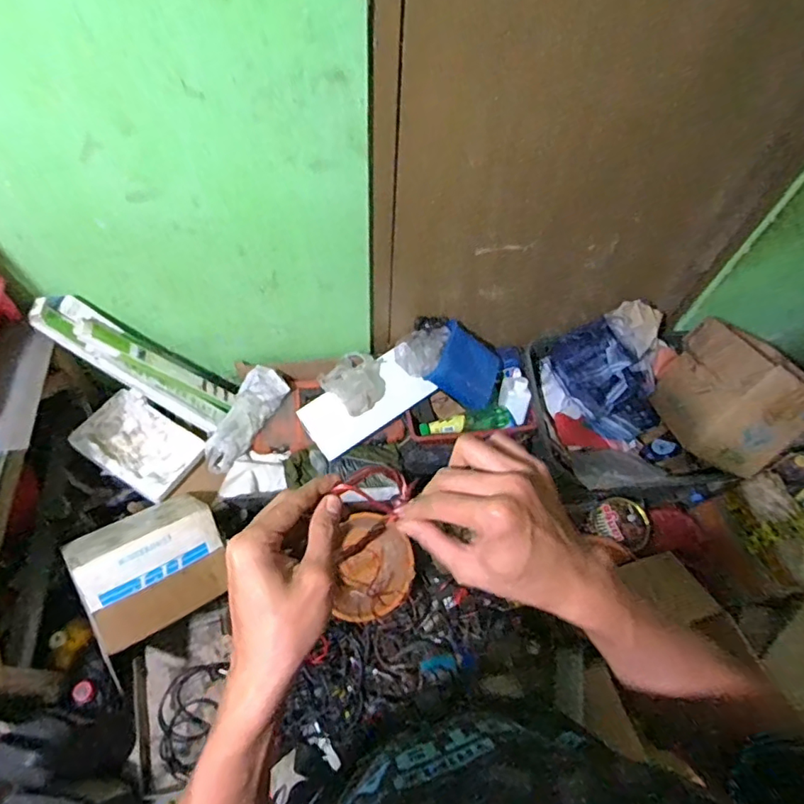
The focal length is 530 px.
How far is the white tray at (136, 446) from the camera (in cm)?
128.3
